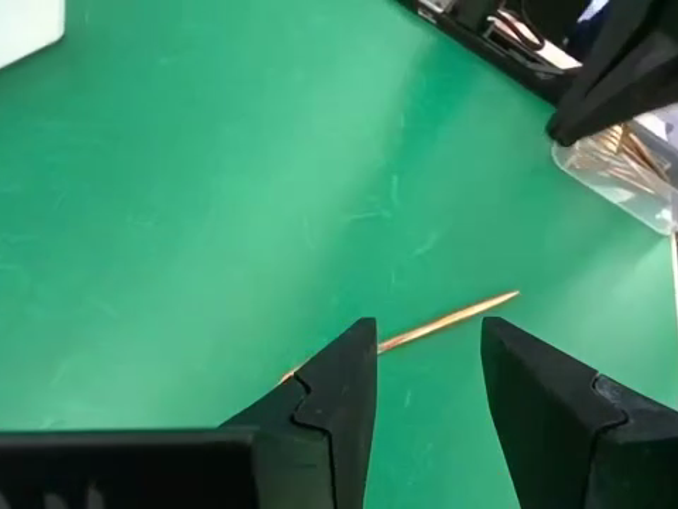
is pixel (273, 321) further away than 71 cm from cam
Return a boolean.
Answer:
False
Is pixel (298, 364) in front of the gold utensil at pixel (448, 321), as seen from the camera? Return a boolean.
Answer:
True
What's the camera depth reading for pixel (562, 215)? Round it.
Answer:
46 cm.
in the picture how much farther away pixel (488, 150) is than pixel (568, 431)
Round it.
Answer:
42 cm.
